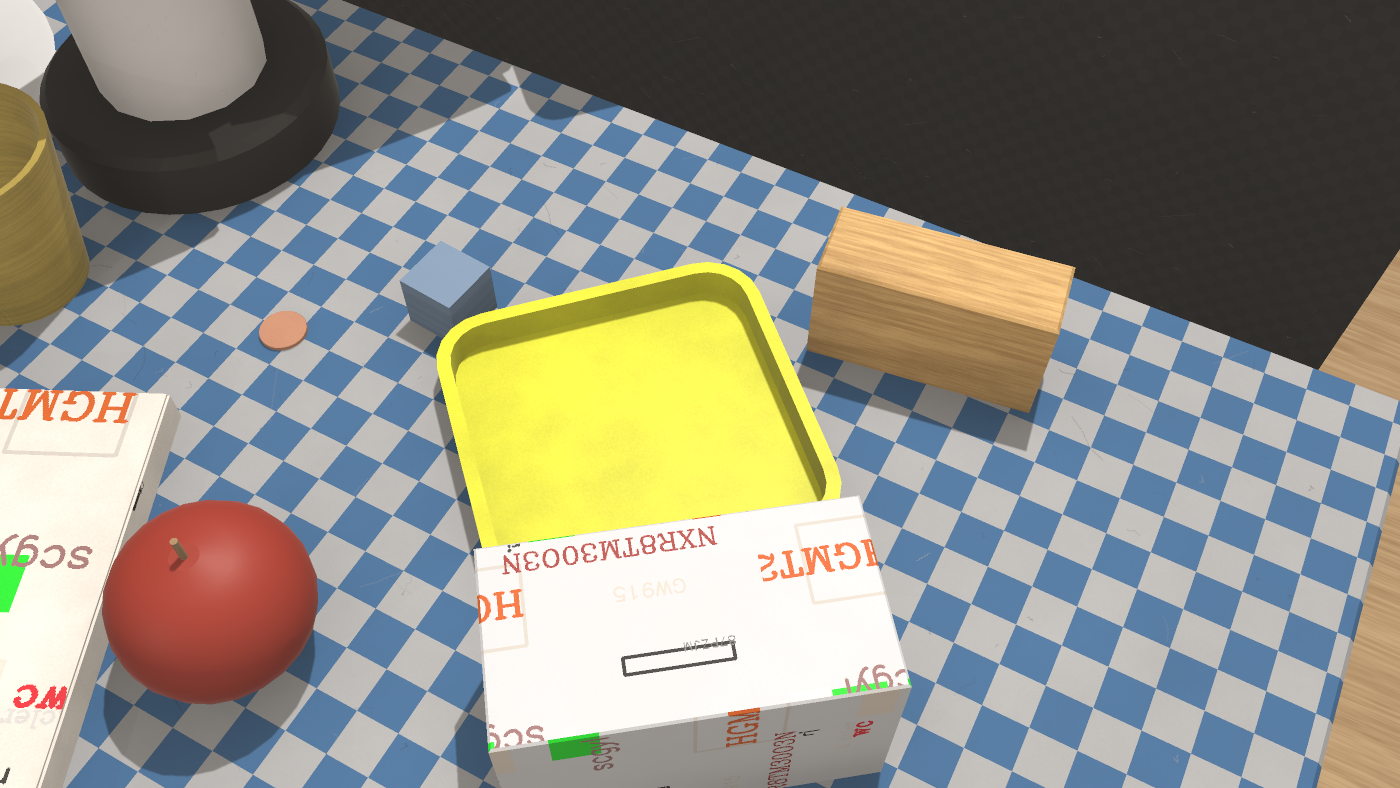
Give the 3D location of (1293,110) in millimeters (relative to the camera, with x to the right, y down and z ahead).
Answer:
(337, -161, 736)

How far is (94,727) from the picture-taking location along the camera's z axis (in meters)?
0.450

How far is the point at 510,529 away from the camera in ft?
1.616

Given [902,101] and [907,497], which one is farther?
[902,101]

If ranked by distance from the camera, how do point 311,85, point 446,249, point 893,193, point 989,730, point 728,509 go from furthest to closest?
1. point 893,193
2. point 311,85
3. point 446,249
4. point 728,509
5. point 989,730

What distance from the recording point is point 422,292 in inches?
20.83

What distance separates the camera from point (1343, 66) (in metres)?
0.703

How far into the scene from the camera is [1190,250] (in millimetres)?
846

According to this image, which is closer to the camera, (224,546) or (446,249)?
(224,546)

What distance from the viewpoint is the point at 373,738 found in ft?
1.471

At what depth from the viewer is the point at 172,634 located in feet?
1.344

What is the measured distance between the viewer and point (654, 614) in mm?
394

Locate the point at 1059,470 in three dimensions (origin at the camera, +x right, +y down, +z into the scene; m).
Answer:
(0.142, 0.030, 0.514)

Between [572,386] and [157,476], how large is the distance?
0.541 feet

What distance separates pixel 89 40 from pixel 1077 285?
433 millimetres

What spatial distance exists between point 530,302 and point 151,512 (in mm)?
168

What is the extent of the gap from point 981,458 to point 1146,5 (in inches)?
13.97
